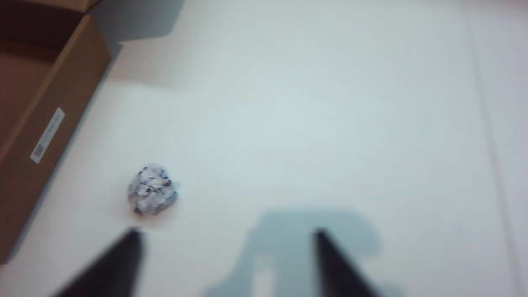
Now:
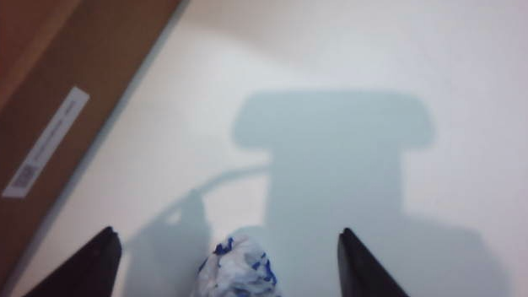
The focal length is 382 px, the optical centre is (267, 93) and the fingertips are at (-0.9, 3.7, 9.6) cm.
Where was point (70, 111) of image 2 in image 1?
[57, 120]
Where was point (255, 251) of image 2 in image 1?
[158, 168]
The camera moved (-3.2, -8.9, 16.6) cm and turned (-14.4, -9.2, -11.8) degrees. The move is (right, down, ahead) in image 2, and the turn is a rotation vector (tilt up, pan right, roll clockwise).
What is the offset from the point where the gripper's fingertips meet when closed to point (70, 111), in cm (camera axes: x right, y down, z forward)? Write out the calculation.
Same point in image 1: (57, 120)
Lens distortion: small
With the camera's turn undone = (57, 120) rotated by (14.4, 9.2, 11.8) degrees = (135, -11)
Shift in y = -11 - 111 = -122 px
Pixels from centre = -11 - 93 = -104 px
Depth = (focal length * move down - pixels from centre * move ahead) / shift = (382 * (-8.9) - (-104) * 16.6) / (-122) = (-3399.8 - (-1726.4)) / (-122) = -1673.4 / (-122) = 13.7 cm
Right of the camera = (x - centre x) * depth / focal length = (70 - 267) * 13.7 / 382 = -7.1 cm
Down from the camera = (y - centre y) * depth / focal length = (111 - 93) * 13.7 / 382 = 0.6 cm
From the fingertips = (right, down, depth) - fingertips = (-7.1, 0.6, 13.7) - (-0.9, 3.7, 9.6) = (-6.2, -3.1, 4.1) cm
Between the fingers? no
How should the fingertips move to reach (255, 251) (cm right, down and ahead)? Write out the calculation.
Same point in image 1: (158, 168)
Lens distortion: small
With the camera's turn undone = (158, 168) rotated by (14.4, 9.2, 11.8) degrees = (220, 54)
Shift in y = 54 - 251 = -197 px
Pixels from centre = 54 - 93 = -39 px
Depth = (focal length * move down - pixels from centre * move ahead) / shift = (382 * (-8.9) - (-39) * 16.6) / (-197) = (-3399.8 - (-647.4)) / (-197) = -2752.4 / (-197) = 14.0 cm
Right of the camera = (x - centre x) * depth / focal length = (255 - 267) * 14.0 / 382 = -0.4 cm
Down from the camera = (y - centre y) * depth / focal length = (251 - 93) * 14.0 / 382 = 5.8 cm
From the fingertips = (right, down, depth) - fingertips = (-0.4, 5.8, 14.0) - (-0.9, 3.7, 9.6) = (0.5, 2.1, 4.4) cm
Between the fingers? no
